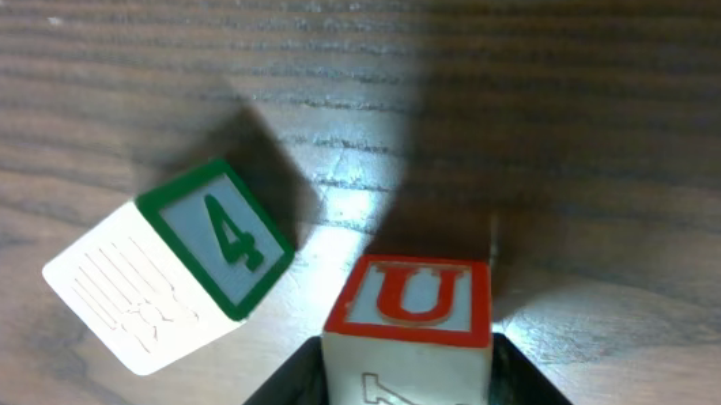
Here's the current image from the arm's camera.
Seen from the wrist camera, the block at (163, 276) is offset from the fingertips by 4.3 centimeters to the left.
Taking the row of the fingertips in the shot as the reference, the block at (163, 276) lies above it.
